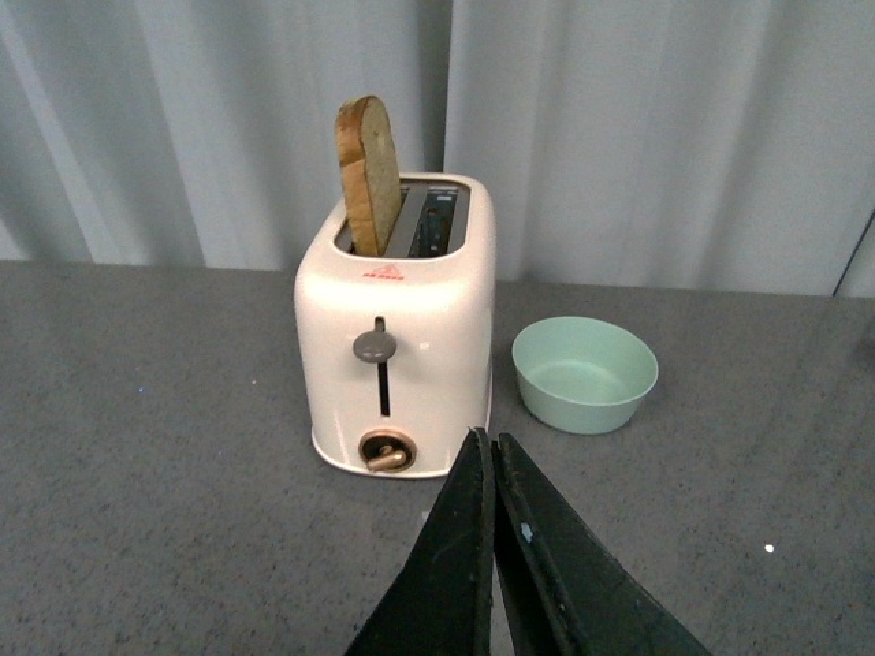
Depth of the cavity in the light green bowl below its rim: 2 inches
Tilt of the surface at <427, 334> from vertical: 8°
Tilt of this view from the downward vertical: 58°
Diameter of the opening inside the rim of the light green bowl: 4 inches
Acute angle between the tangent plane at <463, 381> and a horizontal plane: 89°
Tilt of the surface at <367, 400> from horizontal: 88°
